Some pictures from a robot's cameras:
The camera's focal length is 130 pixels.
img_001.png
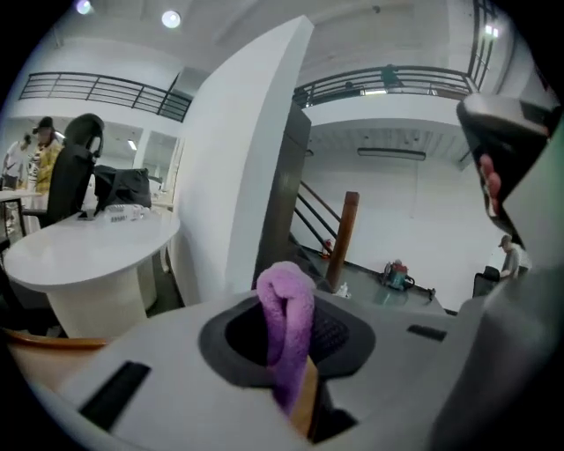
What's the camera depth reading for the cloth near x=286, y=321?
approx. 0.08 metres
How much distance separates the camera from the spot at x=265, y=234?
approx. 0.41 metres
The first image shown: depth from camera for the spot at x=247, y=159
approx. 0.31 metres
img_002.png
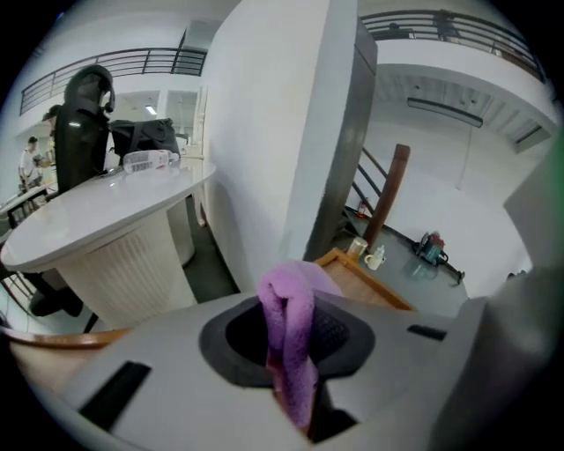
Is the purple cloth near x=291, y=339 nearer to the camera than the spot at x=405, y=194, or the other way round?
the purple cloth near x=291, y=339
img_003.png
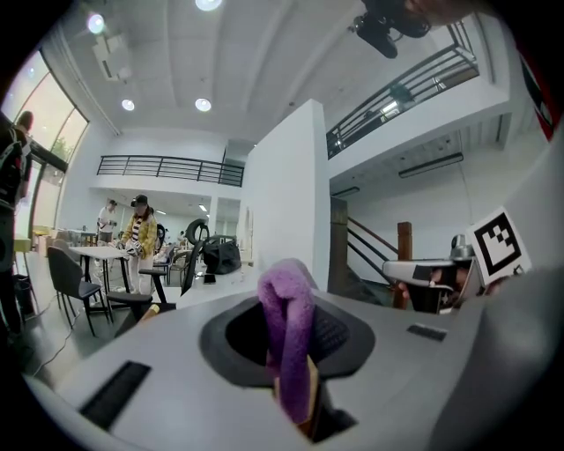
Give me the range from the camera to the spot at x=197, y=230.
approx. 0.81 metres
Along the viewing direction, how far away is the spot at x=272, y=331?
approx. 0.08 metres
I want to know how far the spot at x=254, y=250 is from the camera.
approx. 1.72 metres
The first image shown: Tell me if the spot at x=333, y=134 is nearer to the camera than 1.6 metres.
no
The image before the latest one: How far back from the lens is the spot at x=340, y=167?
approx. 0.30 metres
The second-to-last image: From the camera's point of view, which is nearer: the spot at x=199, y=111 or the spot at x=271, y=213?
the spot at x=271, y=213
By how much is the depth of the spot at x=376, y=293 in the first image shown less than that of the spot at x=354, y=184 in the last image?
1.39 metres
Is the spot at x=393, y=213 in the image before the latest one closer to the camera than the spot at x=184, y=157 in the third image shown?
yes
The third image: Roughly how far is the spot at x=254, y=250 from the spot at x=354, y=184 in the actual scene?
approx. 2.82 metres
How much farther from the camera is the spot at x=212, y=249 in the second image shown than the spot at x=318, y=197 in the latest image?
0.42 metres
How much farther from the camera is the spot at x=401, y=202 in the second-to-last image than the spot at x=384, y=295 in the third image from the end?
0.44 metres
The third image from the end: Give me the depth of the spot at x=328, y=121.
approx. 1.63 metres
